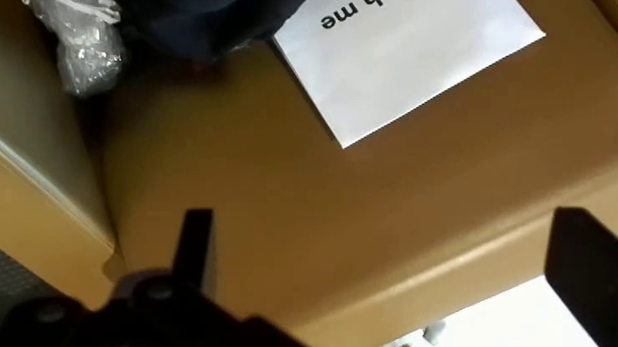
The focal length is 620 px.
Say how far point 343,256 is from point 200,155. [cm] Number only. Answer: 20.4
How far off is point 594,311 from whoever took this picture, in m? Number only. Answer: 0.144
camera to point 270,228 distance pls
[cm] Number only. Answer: 64.5
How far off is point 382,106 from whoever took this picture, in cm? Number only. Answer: 64.2
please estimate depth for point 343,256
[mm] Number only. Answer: 618
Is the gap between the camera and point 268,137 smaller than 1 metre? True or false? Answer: true
